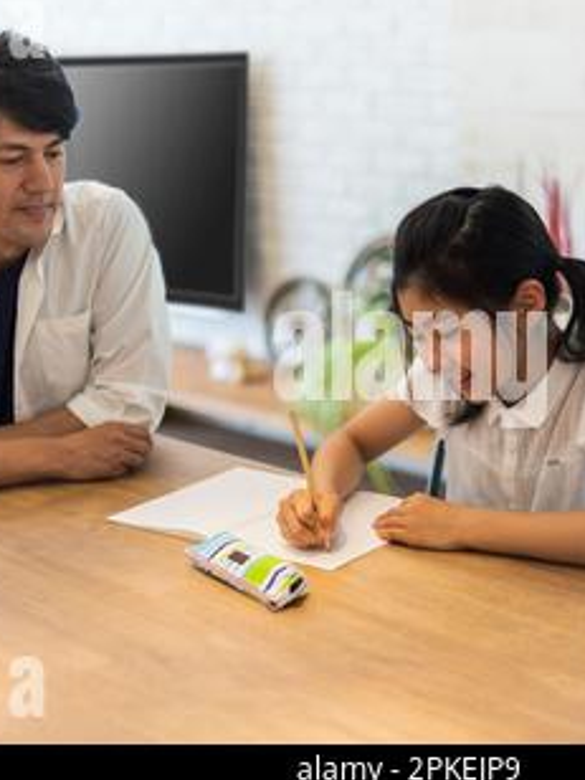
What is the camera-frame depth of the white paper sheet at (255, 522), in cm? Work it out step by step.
Edges: (109, 519), (397, 499)
Actual span across the view ≈ 39.1 cm
Span in pixels = √((397 − 109)² + (519 − 499)²) = 289 px
Focal length ≈ 1280 px
Depth = focal length × actual span ÷ span in pixels = 1280 × 39.1 ÷ 289 = 173.2 cm
